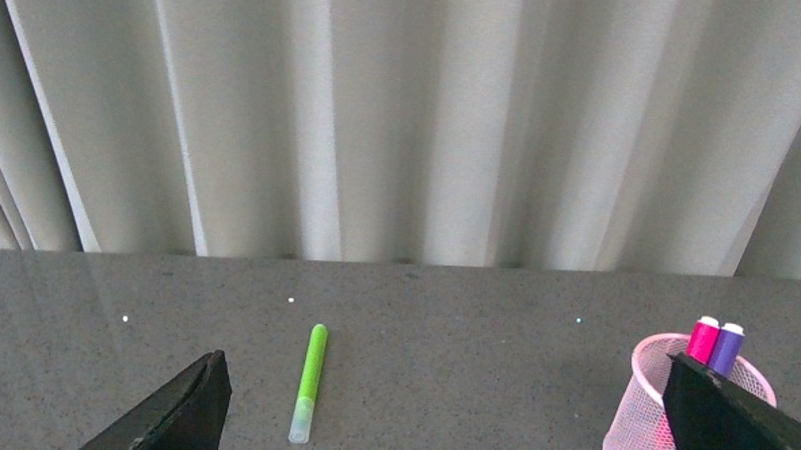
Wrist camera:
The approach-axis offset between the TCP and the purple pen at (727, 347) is 193 mm.
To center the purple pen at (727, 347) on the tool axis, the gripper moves 207 mm right and 152 mm down.
